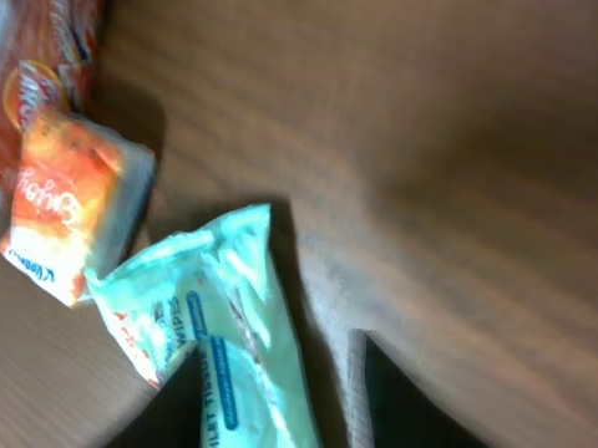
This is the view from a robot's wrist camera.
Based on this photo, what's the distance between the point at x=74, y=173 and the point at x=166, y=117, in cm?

~4.7 cm

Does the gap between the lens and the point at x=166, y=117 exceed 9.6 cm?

yep

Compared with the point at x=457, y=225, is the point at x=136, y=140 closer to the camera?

nope

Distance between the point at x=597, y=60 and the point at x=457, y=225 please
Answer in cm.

~6.8 cm

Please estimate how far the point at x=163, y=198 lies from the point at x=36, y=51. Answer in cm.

~7.8 cm

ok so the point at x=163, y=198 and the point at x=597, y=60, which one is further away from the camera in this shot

the point at x=163, y=198

